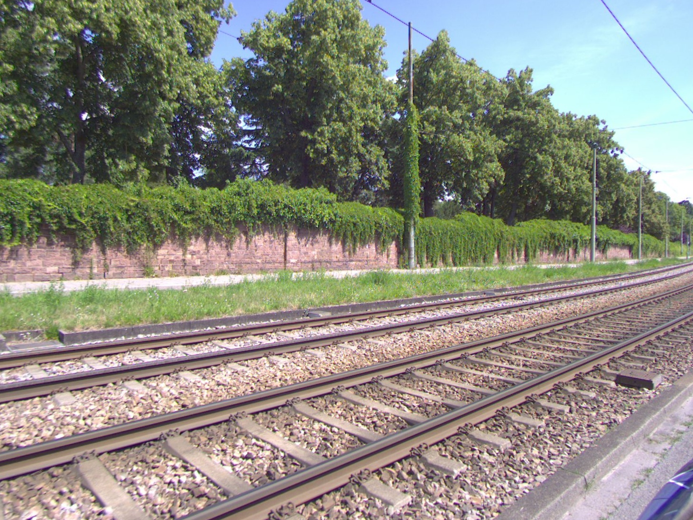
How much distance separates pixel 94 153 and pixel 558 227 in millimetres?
32985

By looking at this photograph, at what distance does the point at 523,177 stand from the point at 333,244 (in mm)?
27227

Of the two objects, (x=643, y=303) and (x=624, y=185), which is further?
(x=624, y=185)

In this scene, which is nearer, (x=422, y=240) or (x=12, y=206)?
(x=12, y=206)

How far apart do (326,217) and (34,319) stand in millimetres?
14515

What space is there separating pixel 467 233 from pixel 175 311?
2321 centimetres

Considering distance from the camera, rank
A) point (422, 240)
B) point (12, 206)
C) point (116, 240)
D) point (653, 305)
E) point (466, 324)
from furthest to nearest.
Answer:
point (422, 240)
point (116, 240)
point (653, 305)
point (12, 206)
point (466, 324)

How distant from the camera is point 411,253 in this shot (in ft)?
80.6

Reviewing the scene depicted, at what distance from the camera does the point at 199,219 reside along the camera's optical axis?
1641 cm

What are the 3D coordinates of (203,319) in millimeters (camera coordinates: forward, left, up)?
(8131, 2525, -1008)

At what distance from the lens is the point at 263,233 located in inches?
736

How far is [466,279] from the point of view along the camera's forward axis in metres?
16.2

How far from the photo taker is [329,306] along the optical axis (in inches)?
407

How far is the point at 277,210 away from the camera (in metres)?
18.8

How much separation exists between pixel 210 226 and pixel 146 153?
4807 millimetres

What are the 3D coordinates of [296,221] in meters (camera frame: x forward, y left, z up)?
(19.62, 2.13, 1.56)

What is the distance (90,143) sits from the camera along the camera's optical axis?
1763 centimetres

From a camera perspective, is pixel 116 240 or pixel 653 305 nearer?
pixel 653 305

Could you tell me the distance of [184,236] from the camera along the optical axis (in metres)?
16.1

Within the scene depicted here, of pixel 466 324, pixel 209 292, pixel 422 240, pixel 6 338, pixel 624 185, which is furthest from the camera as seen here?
pixel 624 185

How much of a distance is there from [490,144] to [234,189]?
1997 cm

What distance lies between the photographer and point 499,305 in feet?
41.5

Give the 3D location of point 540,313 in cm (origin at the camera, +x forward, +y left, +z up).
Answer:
(1106, -434, -115)
